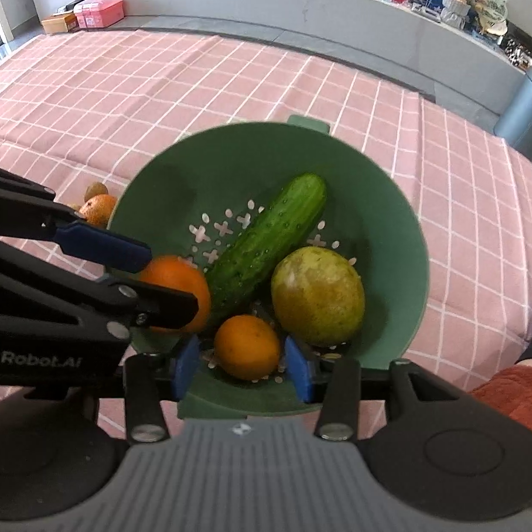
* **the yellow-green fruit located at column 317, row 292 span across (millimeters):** 59
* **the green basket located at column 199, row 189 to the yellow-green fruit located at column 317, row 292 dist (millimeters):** 126
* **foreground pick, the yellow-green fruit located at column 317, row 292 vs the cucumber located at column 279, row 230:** yellow-green fruit
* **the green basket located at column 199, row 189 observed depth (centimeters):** 24.8
